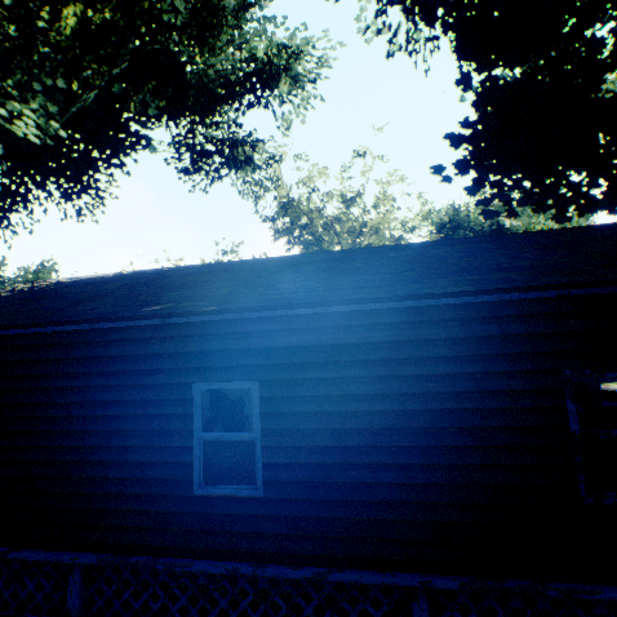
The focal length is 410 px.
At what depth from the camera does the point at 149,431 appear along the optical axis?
623cm

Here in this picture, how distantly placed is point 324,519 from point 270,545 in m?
0.85

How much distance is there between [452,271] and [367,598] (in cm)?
449

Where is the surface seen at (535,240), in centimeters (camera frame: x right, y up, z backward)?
(449, 137, -871)

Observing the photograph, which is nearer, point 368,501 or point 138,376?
point 368,501

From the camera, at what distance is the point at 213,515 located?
19.5 feet

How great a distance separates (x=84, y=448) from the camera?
6.33 m

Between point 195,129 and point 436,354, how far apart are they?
2891 cm

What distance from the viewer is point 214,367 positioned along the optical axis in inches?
245

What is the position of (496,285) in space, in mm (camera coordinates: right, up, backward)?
(2003, 250, -4664)

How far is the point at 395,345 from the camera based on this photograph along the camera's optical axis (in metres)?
5.92

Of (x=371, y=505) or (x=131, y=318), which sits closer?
(x=131, y=318)

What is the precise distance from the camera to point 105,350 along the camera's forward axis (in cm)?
649

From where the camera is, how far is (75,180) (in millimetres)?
27574

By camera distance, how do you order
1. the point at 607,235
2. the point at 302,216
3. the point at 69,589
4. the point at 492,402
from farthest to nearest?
the point at 302,216 > the point at 607,235 > the point at 69,589 > the point at 492,402

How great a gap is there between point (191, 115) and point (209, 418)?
21785mm

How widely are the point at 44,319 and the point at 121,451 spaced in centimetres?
235

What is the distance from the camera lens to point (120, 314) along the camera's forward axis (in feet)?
17.1

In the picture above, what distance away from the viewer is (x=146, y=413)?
6268 millimetres

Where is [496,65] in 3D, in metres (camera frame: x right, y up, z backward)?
(5.20, 6.81, -11.88)

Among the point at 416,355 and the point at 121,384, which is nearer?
the point at 416,355

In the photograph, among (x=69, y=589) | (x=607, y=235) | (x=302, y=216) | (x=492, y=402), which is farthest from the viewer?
(x=302, y=216)

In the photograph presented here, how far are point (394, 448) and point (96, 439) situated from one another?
454 centimetres
